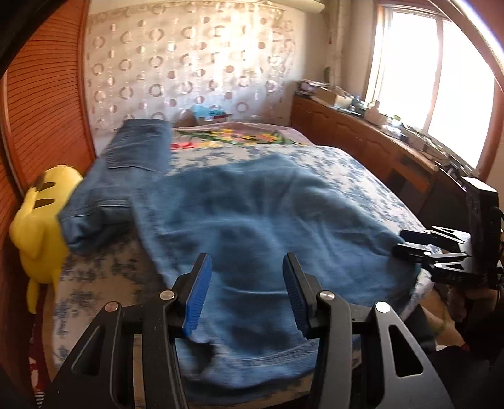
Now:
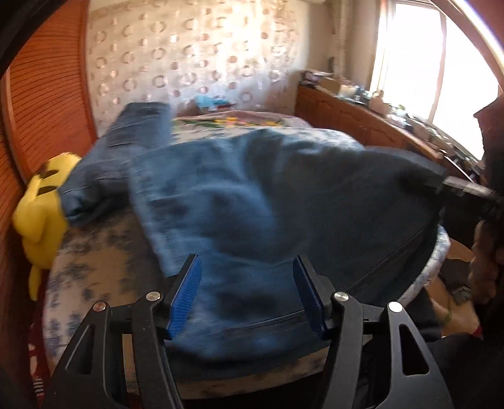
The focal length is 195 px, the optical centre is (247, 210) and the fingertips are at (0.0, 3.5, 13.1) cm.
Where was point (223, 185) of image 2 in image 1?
[229, 218]
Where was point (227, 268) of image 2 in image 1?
[236, 302]
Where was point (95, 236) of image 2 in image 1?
[99, 263]
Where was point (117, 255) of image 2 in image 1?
[123, 285]
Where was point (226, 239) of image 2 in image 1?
[233, 273]
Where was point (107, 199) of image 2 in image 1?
[110, 227]
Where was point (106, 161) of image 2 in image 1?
[109, 186]
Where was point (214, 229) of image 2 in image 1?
[222, 263]
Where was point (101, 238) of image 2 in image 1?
[105, 266]
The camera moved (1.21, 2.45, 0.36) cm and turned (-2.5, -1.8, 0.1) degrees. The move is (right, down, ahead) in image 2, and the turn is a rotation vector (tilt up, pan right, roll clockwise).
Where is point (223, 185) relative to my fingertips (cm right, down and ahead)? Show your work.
Match in image 1: (229, 218)
Lens distortion: small
Corrected for the turn = (229, 218) rotated by (2.5, 1.8, -0.1) degrees = (235, 210)
Shift in y = 210 − 185 = 25 px
Pixels from centre = 210 − 210 = 0 px
Depth = (focal length × move down − pixels from centre × move ahead) / shift = (195 × 2.45 − 0 × 0.36) / 25 = (477.75 − 0) / 25 = 477.75 / 25 = 19.1 cm
Right of the camera = (x − centre x) × depth / focal length = (223 − 247) × 19.1 / 195 = -2.4 cm
Down from the camera = (y − centre y) × depth / focal length = (185 − 210) × 19.1 / 195 = -2.4 cm
From the fingertips = (right, down, depth) − fingertips = (-2.4, -2.4, 19.1) − (0.0, 3.5, 13.1) = (-2.4, -5.9, 6.0) cm
If I closed now, would that point be between the fingertips? no
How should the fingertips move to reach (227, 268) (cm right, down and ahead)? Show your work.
Match in image 1: (236, 302)
Lens distortion: too large to triangulate
Depth by eye ≈ 14.9 cm
Right of the camera = (x − centre x) × depth / focal length = (227 − 247) × 14.9 / 195 = -1.5 cm
Down from the camera = (y − centre y) × depth / focal length = (268 − 210) × 14.9 / 195 = 4.4 cm
From the fingertips = (right, down, depth) − fingertips = (-1.5, 4.4, 14.9) − (0.0, 3.5, 13.1) = (-1.5, 0.9, 1.8) cm
If I closed now, would that point be between the fingertips? no
